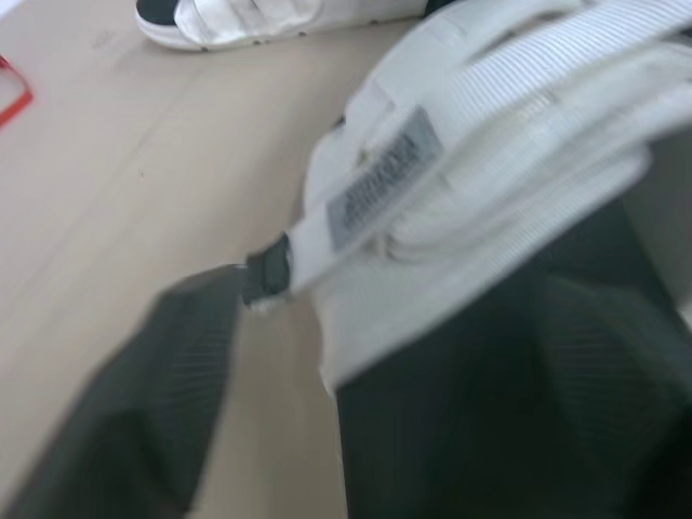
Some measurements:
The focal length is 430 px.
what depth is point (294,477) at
10.1 centimeters
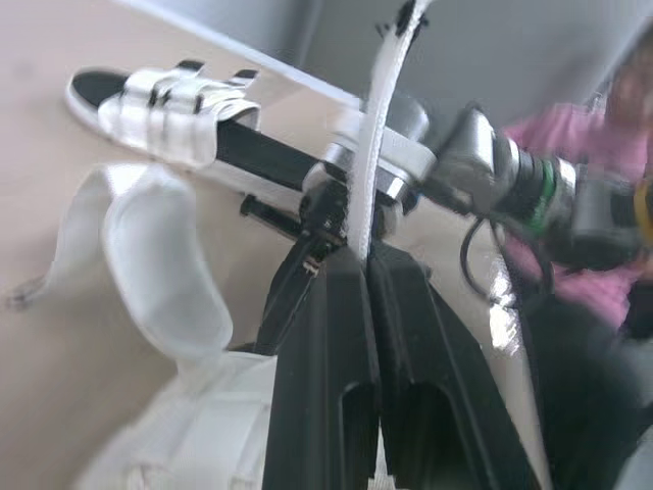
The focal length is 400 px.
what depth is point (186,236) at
16.8 centimeters
